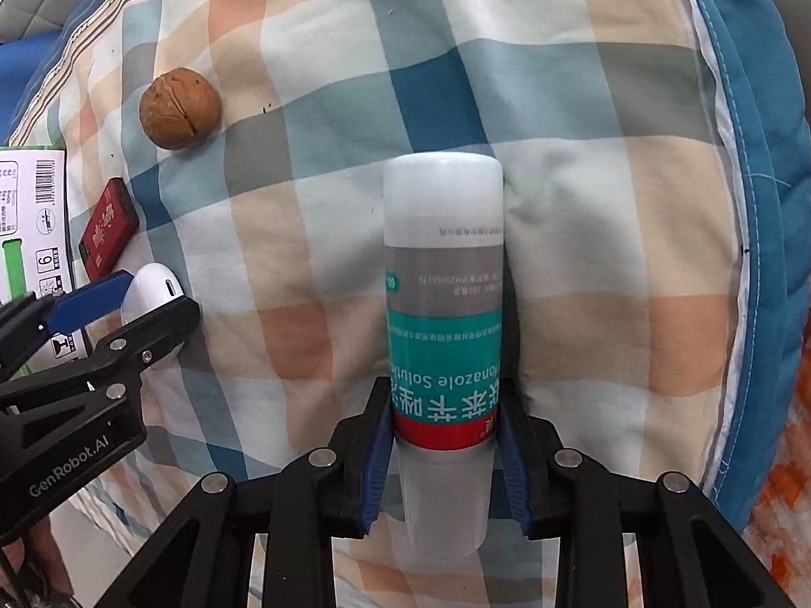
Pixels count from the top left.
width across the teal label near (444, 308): 29 millimetres
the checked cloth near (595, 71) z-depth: 77 millimetres
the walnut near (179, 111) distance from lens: 96 millimetres
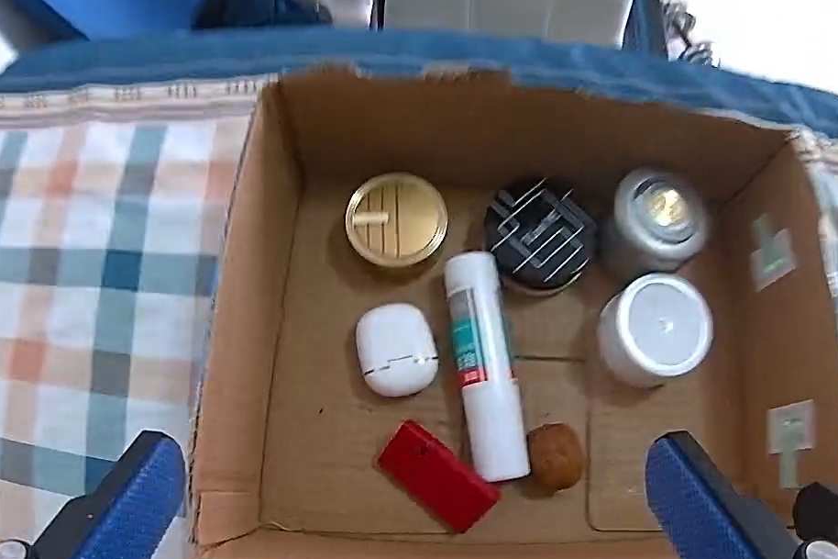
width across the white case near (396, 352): 45 millimetres
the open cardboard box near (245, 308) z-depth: 280 millimetres
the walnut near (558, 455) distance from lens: 301 millimetres
